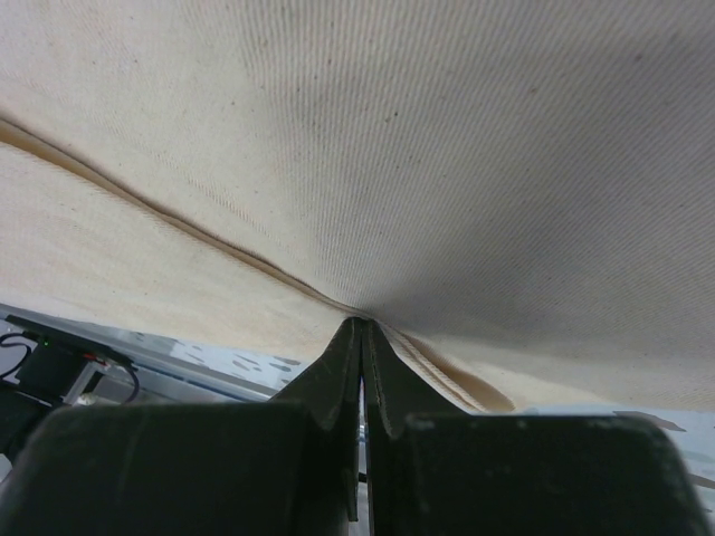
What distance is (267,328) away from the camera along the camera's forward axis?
0.16 m

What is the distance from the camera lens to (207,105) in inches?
3.07

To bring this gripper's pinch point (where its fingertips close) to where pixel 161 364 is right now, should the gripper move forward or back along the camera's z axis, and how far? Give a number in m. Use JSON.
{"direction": "forward", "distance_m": 0.338}

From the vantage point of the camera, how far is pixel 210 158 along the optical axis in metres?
0.09

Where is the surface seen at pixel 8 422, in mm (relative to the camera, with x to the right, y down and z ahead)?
(-402, 166, 488)

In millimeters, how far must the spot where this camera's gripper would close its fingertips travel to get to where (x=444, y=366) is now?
33

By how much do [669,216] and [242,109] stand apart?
71 mm

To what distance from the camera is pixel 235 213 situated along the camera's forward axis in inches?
4.25

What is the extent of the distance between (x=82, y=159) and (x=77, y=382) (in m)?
0.57

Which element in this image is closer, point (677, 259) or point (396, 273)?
point (677, 259)

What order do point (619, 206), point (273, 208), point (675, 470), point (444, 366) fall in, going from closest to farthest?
1. point (675, 470)
2. point (619, 206)
3. point (273, 208)
4. point (444, 366)

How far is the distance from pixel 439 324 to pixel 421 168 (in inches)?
2.39

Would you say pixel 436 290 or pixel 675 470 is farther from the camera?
pixel 436 290

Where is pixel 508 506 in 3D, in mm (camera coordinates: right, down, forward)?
(10, 16, 29)

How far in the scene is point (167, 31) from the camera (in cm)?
6.7

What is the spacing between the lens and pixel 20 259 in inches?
6.44

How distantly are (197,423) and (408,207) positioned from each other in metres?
0.06

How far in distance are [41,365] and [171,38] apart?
61.2 centimetres

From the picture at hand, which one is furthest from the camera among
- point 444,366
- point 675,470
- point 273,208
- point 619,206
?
point 444,366

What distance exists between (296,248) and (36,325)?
0.59 m

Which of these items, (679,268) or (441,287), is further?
(441,287)

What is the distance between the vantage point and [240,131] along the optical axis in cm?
8.0

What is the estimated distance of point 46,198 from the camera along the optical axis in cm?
12.4

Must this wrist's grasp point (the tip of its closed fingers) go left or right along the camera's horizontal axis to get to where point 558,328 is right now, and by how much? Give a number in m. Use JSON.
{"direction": "right", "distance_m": 0.047}

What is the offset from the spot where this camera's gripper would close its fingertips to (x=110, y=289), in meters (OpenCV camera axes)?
(-0.097, -0.012, 0.018)

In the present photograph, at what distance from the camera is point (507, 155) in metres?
0.07

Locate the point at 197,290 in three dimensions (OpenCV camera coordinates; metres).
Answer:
(-0.059, 0.005, 0.152)
